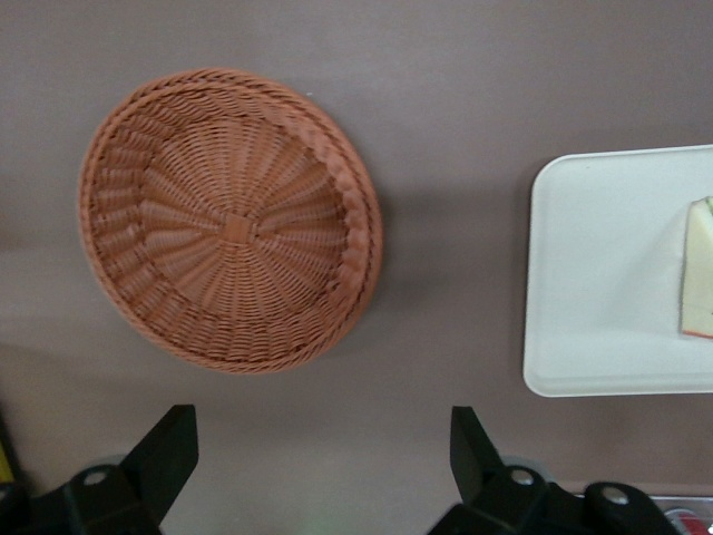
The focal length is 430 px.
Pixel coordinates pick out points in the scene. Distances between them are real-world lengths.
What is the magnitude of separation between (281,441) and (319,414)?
0.068m

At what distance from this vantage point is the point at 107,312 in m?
0.506

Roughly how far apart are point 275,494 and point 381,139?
0.476m

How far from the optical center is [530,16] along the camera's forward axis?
1.234ft

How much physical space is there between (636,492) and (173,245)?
45.5 centimetres

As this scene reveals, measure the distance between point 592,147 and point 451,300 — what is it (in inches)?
7.90

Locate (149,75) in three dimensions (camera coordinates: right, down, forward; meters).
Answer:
(-0.203, -0.192, 0.415)

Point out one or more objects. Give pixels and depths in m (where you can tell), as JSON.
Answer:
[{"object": "sandwich", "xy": [700, 268]}, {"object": "tray", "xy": [602, 279], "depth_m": 0.447}, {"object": "basket", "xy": [228, 217], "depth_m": 0.443}]

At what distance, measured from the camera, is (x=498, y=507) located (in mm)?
92

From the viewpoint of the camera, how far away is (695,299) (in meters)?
0.446

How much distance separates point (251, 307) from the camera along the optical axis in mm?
475

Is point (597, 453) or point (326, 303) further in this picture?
point (597, 453)

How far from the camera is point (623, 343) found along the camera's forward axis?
1.537ft

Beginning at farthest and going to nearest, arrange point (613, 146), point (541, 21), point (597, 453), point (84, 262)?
point (597, 453) > point (84, 262) > point (613, 146) > point (541, 21)

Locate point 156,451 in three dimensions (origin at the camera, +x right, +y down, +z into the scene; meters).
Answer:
(-0.056, 0.049, 0.118)

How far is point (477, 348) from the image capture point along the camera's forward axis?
1.592ft

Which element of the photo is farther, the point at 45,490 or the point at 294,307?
the point at 45,490

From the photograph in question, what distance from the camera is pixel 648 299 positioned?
0.450 m
